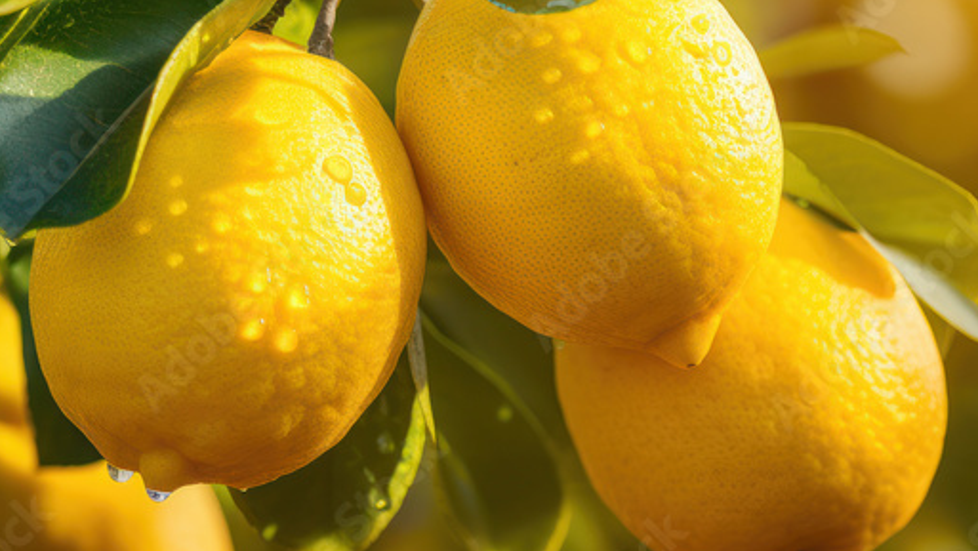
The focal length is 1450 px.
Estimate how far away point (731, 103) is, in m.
0.263
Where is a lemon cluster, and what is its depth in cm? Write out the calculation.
Position in the image: (551, 231)
Opposite edges: (48, 231), (933, 338)
Apparent size = √((933 - 48)² + (338 - 231)²) = 891 px
Real size ≈ 15.8 cm
Distance = focal length × real size / apparent size = 1450 × 15.8 / 891 = 25.7 cm
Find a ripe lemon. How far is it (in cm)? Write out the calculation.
Position in the image: (237, 277)
Opposite edges: (126, 468), (351, 75)
Apparent size = √((351 - 126)² + (468 - 75)²) = 453 px
Real size ≈ 7.7 cm
Distance = focal length × real size / apparent size = 1450 × 7.7 / 453 = 24.6 cm
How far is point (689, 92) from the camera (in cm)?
25.8
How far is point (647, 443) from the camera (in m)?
0.313
